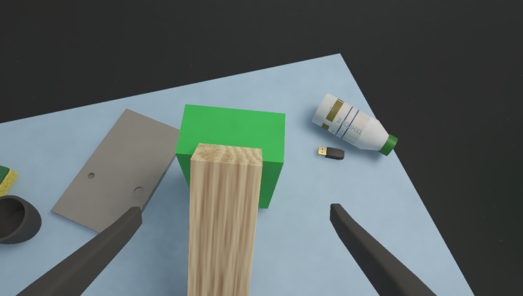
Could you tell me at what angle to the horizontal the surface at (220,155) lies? 44°
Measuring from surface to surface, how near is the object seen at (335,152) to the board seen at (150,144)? 7.6 inches
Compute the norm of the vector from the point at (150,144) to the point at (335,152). 10.5 inches
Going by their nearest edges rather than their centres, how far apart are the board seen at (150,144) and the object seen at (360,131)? 7.3 inches
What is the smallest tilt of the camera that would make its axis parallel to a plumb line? 27°
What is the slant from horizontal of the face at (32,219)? 87°
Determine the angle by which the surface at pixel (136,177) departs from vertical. 90°
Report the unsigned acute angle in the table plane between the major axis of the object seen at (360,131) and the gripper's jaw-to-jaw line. 34°
